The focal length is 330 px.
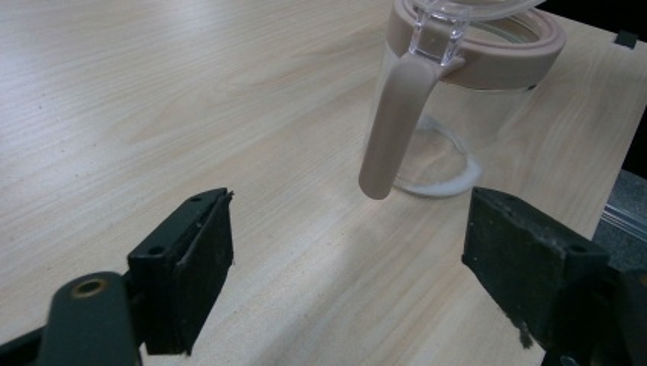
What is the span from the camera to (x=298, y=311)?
0.486 ft

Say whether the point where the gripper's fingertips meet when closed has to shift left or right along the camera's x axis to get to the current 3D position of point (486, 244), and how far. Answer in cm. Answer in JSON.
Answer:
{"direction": "right", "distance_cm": 3.4}

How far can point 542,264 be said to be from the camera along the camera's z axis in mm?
70

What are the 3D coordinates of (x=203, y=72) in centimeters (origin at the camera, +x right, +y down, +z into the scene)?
(-9.8, -9.1, 27.0)

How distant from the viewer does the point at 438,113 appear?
0.160 m

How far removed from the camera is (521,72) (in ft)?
0.450

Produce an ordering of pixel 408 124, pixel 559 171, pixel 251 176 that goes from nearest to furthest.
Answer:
1. pixel 408 124
2. pixel 251 176
3. pixel 559 171

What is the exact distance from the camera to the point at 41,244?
158 millimetres

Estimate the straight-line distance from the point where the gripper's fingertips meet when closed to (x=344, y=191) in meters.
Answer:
0.085

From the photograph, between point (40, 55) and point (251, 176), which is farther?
point (40, 55)

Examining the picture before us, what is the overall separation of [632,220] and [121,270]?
4.373ft

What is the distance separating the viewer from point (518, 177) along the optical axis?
0.720 ft

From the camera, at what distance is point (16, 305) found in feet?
0.454

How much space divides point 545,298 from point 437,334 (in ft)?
0.291

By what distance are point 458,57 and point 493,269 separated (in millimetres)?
87

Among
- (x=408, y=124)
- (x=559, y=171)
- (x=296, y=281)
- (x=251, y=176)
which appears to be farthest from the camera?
(x=559, y=171)

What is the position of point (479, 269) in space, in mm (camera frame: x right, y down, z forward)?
(44, 24, 93)

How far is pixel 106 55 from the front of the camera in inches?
10.83

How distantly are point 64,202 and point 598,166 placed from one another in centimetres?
34.0

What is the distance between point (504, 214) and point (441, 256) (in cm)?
9.8

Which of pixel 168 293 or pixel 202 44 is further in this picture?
pixel 202 44

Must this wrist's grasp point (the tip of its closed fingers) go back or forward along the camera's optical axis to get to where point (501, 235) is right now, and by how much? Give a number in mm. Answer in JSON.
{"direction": "back", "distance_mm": 30}

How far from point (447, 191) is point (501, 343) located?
3.31 inches

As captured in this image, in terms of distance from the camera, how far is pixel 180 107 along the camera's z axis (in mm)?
237

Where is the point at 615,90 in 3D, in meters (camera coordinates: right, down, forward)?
(0.278, -0.088, 0.313)

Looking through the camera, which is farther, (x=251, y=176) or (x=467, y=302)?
(x=251, y=176)

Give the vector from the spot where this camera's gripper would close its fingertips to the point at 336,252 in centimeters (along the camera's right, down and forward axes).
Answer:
(-0.3, 2.8, 5.7)
